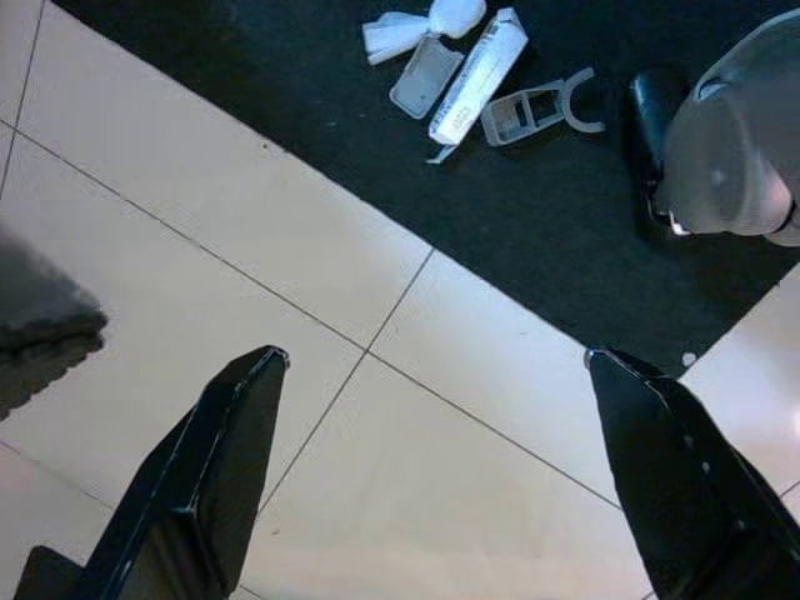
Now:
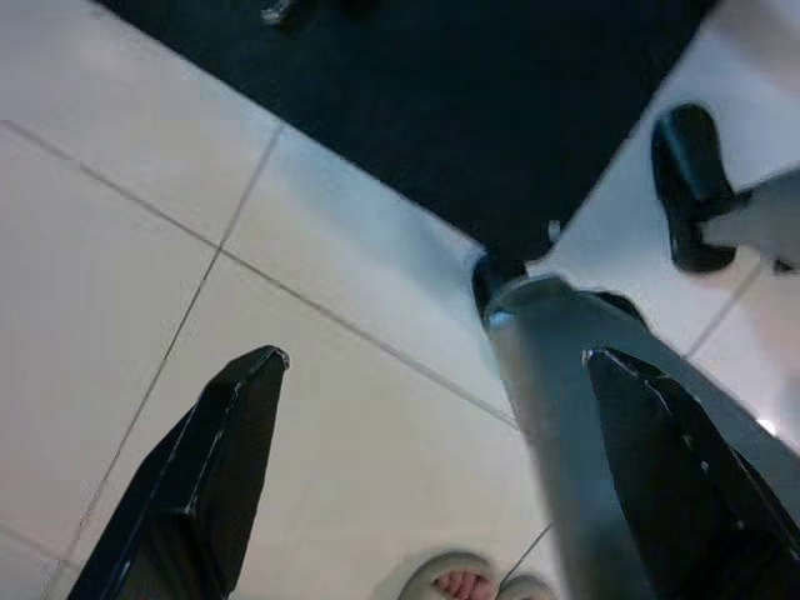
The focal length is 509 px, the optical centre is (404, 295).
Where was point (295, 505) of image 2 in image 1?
[420, 560]
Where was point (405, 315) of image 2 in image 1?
[536, 418]
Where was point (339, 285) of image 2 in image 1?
[476, 389]
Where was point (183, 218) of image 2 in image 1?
[335, 323]
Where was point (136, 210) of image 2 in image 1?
[294, 314]
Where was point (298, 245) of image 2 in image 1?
[440, 353]
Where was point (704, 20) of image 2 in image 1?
out of view
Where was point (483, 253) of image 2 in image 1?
hidden
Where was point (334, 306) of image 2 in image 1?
[469, 406]
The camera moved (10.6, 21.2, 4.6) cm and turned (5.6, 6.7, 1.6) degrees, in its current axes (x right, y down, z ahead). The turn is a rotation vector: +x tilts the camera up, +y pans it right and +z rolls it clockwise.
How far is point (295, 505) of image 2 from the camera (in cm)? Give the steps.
Same point in image 1: (420, 560)
Lens distortion: small
With the camera's turn undone = (420, 560) rotated by (-5.6, -6.7, -1.6) degrees = (368, 628)
Disparity in y = 628 − 505 = 123 px
Pixels from centre = 628 − 295 = 333 px
Depth = (focal length × move down − pixels from centre × move ahead) / disparity = (509 × 21.2 − 333 × 4.6) / 123 = (10790.8 − 1531.8) / 123 = 9259 / 123 = 75.3 cm
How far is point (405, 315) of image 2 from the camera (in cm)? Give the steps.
Same point in image 1: (536, 418)
Lens distortion: small
With the camera's turn undone = (536, 418) rotated by (-5.6, -6.7, -1.6) degrees = (481, 466)
Disparity in y = 466 − 315 = 151 px
Pixels from centre = 466 − 295 = 171 px
Depth = (focal length × move down − pixels from centre × move ahead) / disparity = (509 × 21.2 − 171 × 4.6) / 151 = (10790.8 − 786.6) / 151 = 10004.2 / 151 = 66.3 cm
